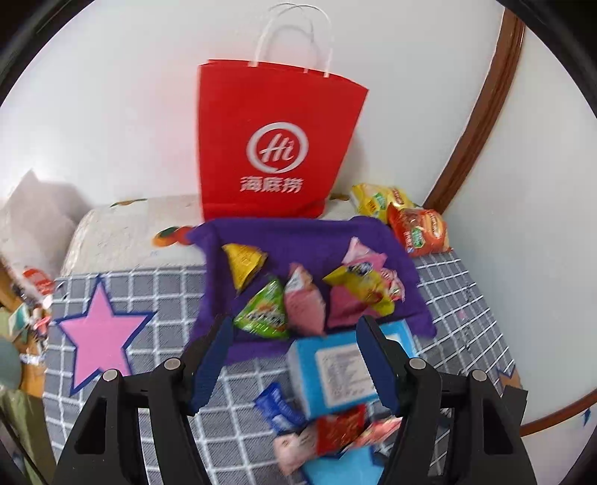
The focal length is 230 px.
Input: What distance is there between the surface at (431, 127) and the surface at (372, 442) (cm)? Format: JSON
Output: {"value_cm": 66.7}
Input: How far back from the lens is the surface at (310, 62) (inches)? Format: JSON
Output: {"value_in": 11.2}
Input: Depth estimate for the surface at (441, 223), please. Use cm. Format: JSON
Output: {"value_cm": 45.7}
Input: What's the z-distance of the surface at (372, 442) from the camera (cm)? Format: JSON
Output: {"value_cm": 19.9}
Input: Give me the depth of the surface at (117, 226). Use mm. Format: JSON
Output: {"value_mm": 333}
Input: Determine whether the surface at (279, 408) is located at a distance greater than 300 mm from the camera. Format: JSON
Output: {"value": false}
